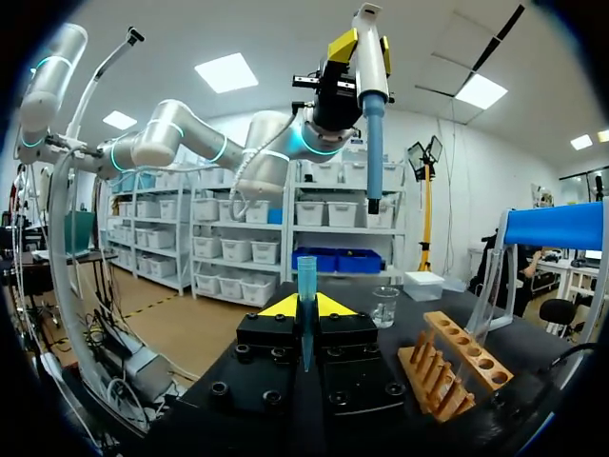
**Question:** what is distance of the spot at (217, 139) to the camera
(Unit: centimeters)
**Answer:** 54.9 centimeters.

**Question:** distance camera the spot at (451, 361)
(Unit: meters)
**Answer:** 0.212 meters.

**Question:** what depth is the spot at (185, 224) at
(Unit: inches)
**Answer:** 89.5 inches.

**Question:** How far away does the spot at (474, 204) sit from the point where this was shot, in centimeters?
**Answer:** 214.9 centimeters.

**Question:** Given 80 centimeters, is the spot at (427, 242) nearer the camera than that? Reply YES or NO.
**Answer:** NO.

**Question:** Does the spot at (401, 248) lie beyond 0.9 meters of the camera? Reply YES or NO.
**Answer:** YES.

